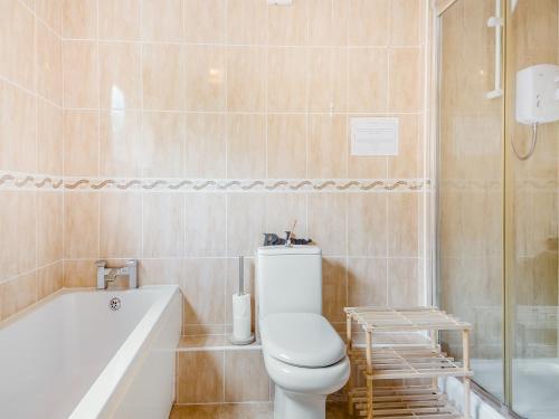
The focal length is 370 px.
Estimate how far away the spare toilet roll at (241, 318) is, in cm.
199.8
